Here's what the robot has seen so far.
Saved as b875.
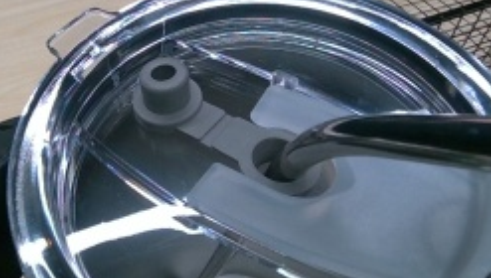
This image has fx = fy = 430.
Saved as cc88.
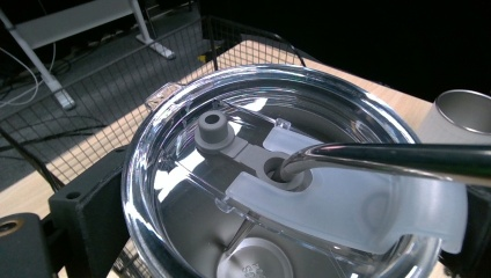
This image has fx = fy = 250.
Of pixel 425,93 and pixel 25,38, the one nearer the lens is pixel 425,93.
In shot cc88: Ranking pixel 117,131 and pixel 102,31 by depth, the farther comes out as pixel 102,31.
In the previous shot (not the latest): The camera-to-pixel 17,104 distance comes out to 29 centimeters.
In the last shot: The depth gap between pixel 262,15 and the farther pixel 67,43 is 49 centimeters.
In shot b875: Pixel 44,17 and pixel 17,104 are 10 centimeters apart.
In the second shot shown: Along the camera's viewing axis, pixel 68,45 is 193 centimeters out.
